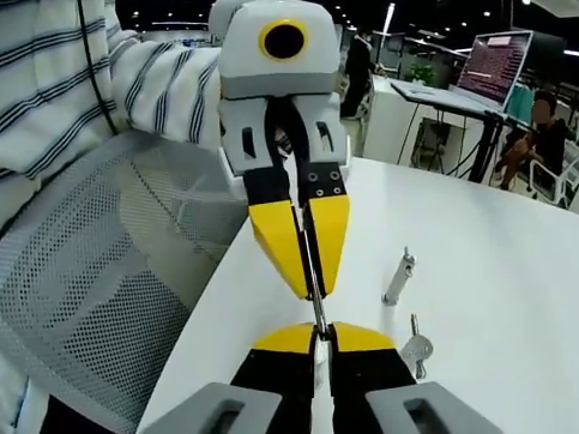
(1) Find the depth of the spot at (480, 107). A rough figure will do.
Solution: 420 mm
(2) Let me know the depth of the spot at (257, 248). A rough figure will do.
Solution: 305 mm
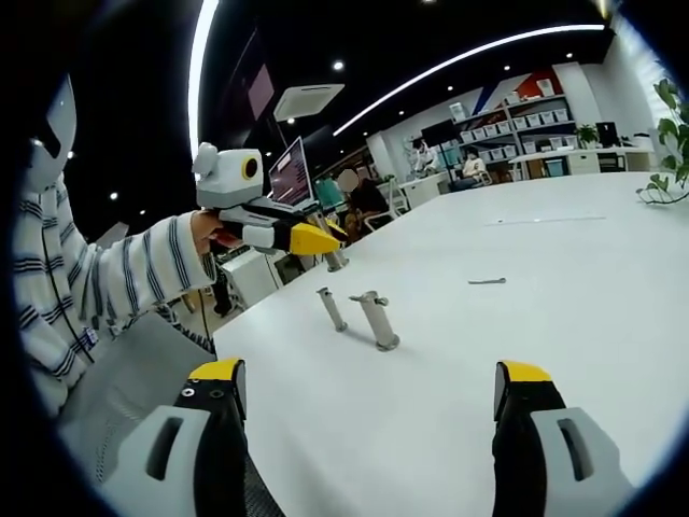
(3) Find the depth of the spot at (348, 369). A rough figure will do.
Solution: 223 mm
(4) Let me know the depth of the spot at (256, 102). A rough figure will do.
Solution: 559 mm
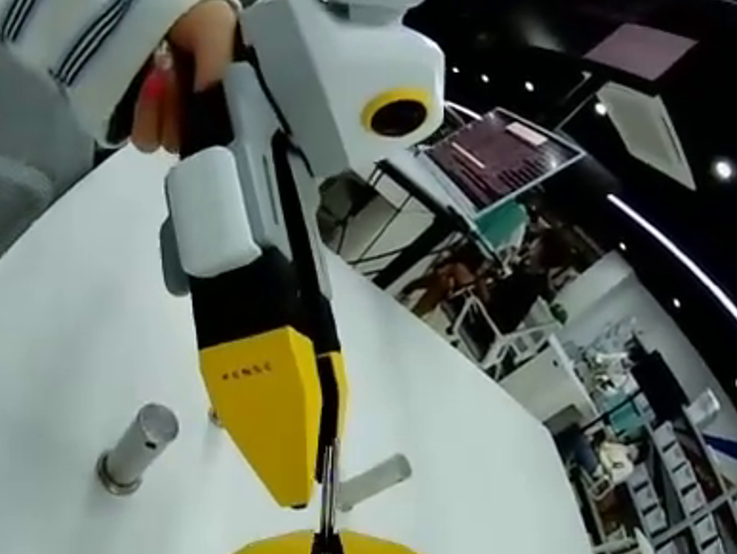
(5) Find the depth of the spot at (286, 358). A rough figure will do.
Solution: 98 mm
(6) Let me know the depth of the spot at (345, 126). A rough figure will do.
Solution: 146 mm
